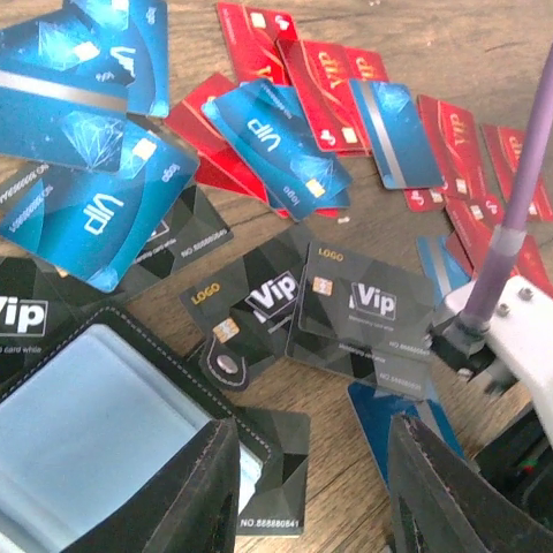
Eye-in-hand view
Looking at this shot, is the card holder located at 50,457 on the right side of the fingertips? -> No
do the fingertips overshoot the card holder located at 50,457 when the gripper goes 0.02 meters forward? -> No
